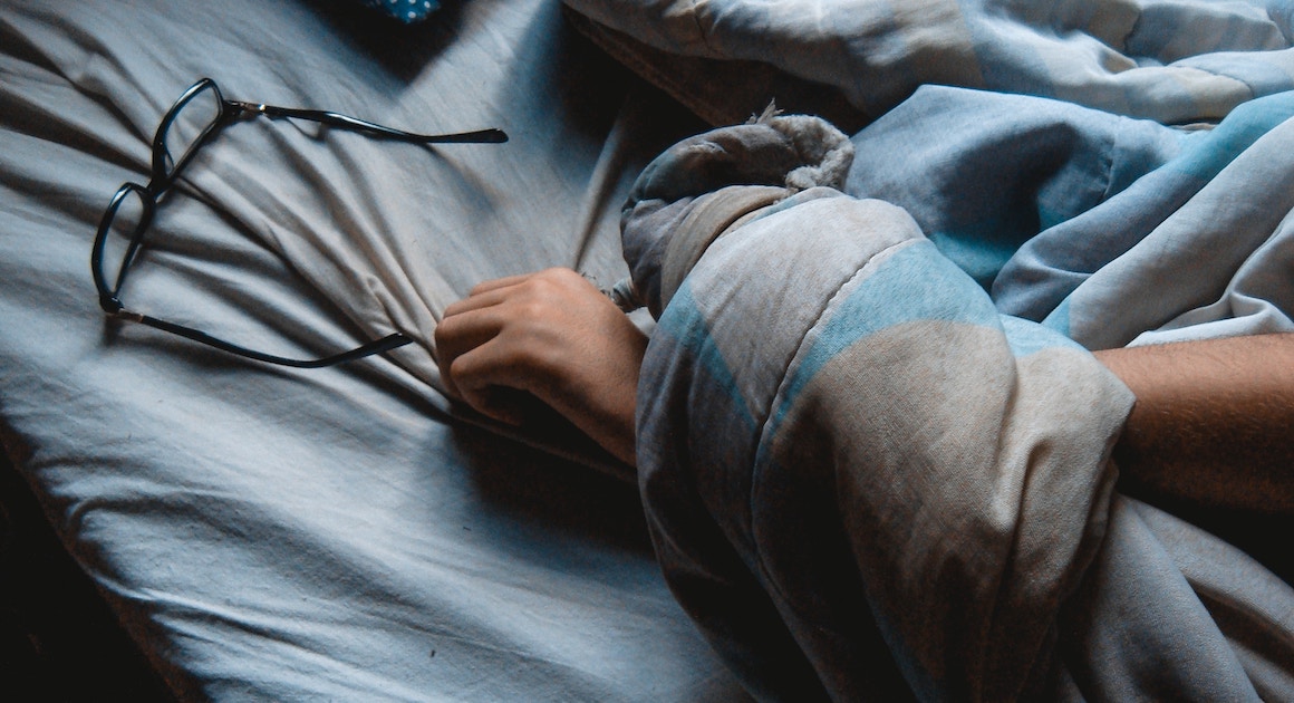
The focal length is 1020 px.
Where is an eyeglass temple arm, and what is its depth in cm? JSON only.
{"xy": [268, 356], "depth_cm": 40.9}
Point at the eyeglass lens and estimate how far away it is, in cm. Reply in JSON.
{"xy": [124, 233], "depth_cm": 42.8}
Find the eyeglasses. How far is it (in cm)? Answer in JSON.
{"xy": [169, 167], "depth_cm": 44.0}
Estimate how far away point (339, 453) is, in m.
0.406
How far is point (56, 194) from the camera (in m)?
0.431
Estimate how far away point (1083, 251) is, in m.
0.358
